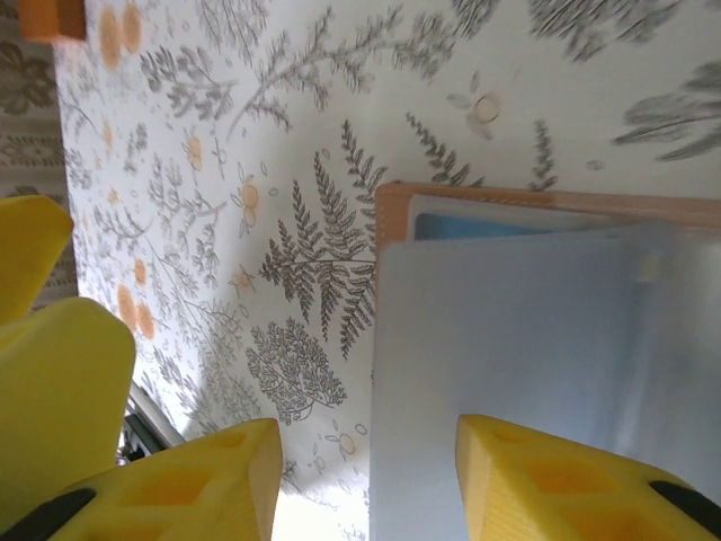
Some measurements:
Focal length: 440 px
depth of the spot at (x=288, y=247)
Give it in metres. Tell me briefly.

Maybe 0.196 m.

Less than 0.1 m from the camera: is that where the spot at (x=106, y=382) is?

Yes

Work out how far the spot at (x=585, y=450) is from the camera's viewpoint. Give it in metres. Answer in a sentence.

The camera is 0.072 m from the spot at (x=585, y=450).

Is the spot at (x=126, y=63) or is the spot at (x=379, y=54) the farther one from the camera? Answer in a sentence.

The spot at (x=126, y=63), it's more distant.

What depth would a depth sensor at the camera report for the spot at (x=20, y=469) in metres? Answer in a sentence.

It's roughly 0.062 m from the lens.

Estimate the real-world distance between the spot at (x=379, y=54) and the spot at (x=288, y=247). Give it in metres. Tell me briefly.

Around 0.089 m.

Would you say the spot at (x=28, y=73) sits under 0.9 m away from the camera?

Yes

